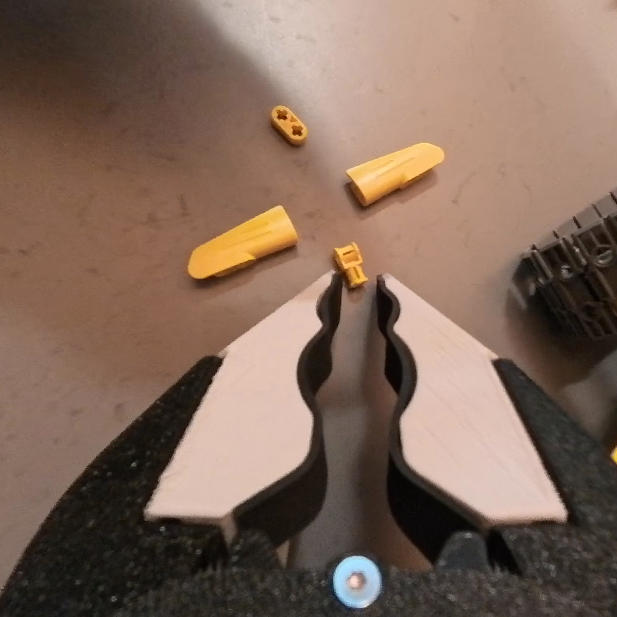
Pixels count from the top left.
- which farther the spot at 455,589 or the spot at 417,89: The spot at 417,89
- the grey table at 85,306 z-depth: 0.148 meters
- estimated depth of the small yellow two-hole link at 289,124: 0.160 meters
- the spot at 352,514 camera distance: 0.143 meters
